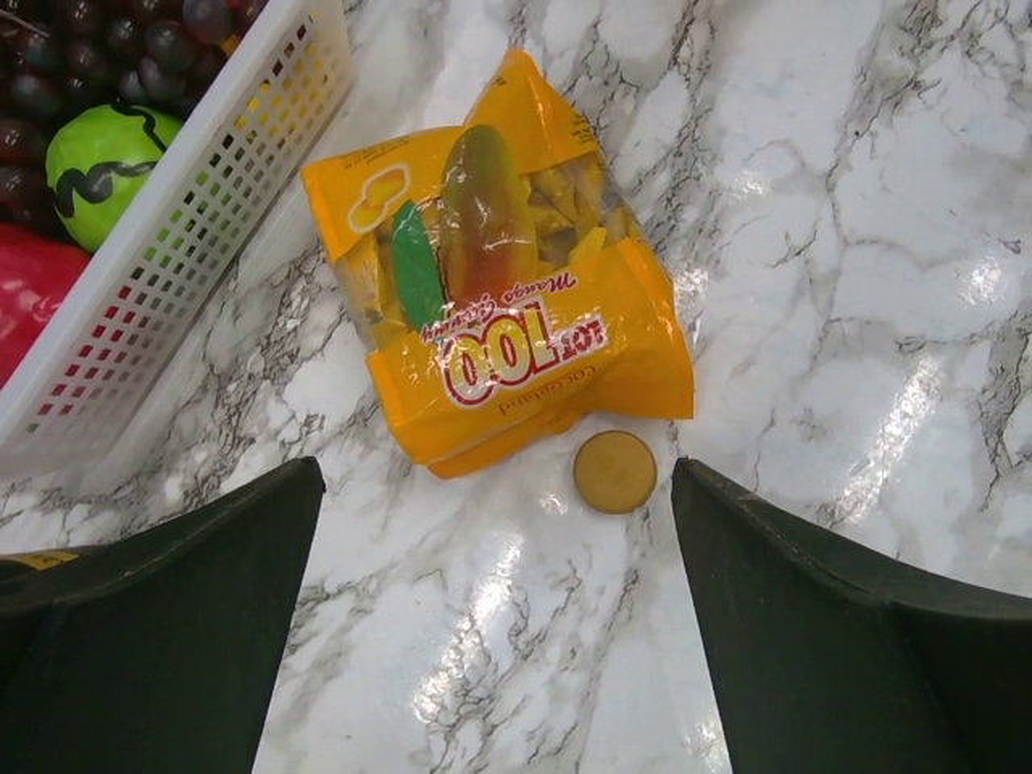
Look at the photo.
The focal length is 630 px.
Would a sticker reading 'bigger of the pair' be misplaced if it went on the golden-orange round plastic screw cap @ <615, 463> rather than the orange snack packet @ <510, 294>?
yes
After turning the picture upside down, would the golden-orange round plastic screw cap @ <615, 463> end up nearer the top edge than the orange snack packet @ <510, 294>?
yes
If you slide a card upward over the picture from the bottom, which of the golden-orange round plastic screw cap @ <615, 463> or the orange snack packet @ <510, 294> disappears later?
the orange snack packet
